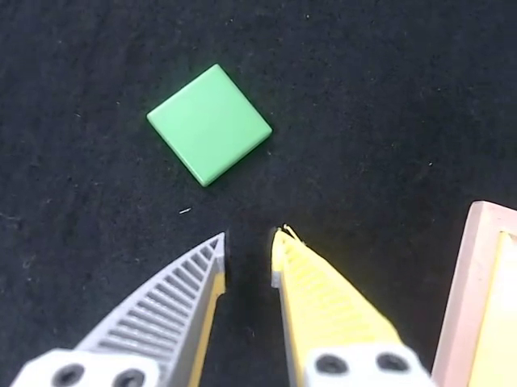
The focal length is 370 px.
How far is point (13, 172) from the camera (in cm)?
14.1
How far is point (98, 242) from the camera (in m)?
0.141
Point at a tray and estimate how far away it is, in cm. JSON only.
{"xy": [485, 299], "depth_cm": 14.9}
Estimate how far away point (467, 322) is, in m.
0.147
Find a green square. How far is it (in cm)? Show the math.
Position in the image: (211, 122)
Endpoints: (181, 89), (239, 160)
Span in the image = √((239 − 181)² + (160 − 89)²) = 92 px
Actual span ≈ 3.5 cm
Depth = focal length × actual span ÷ span in the image = 370 × 3.5 ÷ 92 = 14.1 cm
